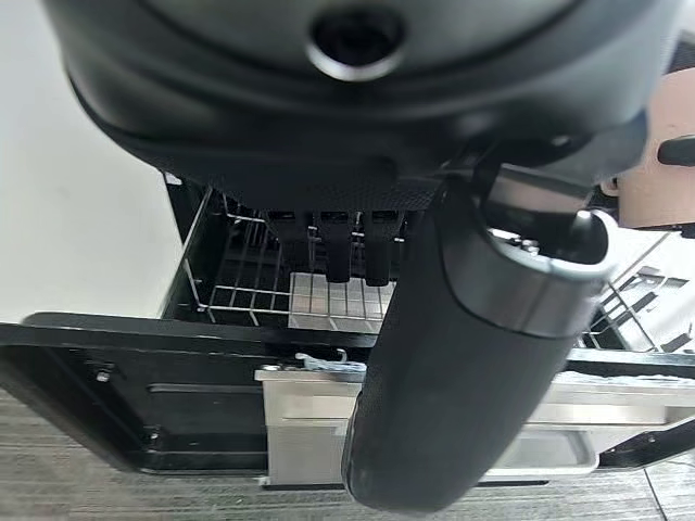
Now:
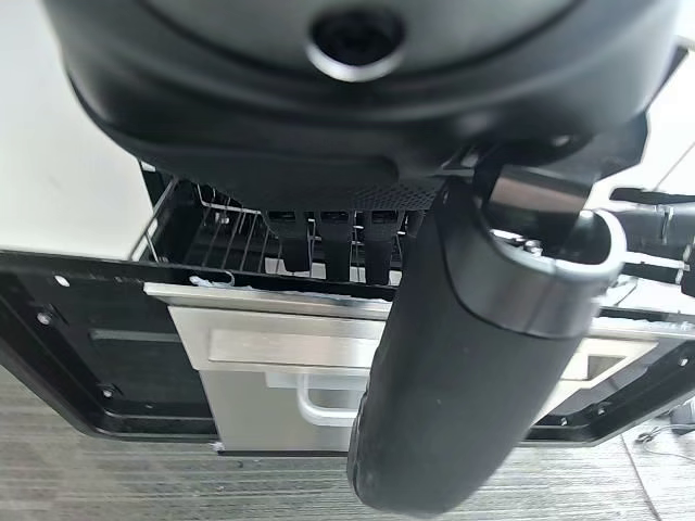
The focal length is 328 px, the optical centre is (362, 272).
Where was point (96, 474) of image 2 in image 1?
[110, 488]
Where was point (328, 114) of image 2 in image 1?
on the gripper
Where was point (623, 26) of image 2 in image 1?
on the gripper
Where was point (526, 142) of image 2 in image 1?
on the gripper
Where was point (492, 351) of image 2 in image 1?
on the gripper
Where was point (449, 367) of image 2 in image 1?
on the gripper
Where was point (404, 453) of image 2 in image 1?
on the gripper
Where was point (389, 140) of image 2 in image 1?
on the gripper
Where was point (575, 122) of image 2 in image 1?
on the gripper
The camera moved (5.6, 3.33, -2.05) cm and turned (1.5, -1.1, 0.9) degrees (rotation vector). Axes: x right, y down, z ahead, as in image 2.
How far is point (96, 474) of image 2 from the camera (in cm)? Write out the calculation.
In image 1: (110, 488)
Lens distortion: small
With the camera's turn undone = (110, 488) rotated by (-1.5, 1.1, -0.9) degrees = (119, 501)
Disparity in y = 501 − 474 = 27 px
Pixels from centre = 501 − 272 = 229 px
Depth = (focal length × move down − pixels from centre × move ahead) ÷ disparity = (328 × 3.33 − 229 × (-2.05)) ÷ 27 = (1092.24 − (-469.45)) ÷ 27 = 1561.69 ÷ 27 = 57.8 cm
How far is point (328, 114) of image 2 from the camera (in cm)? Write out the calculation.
In image 1: it moves with the camera, so can't triangulate
Depth ≈ 5.1 cm
